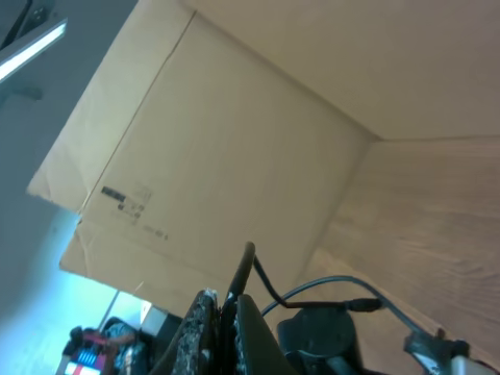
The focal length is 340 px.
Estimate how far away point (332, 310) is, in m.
0.310
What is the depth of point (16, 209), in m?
3.333
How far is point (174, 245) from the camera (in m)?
0.969
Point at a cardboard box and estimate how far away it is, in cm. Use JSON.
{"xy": [215, 135], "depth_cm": 96.3}
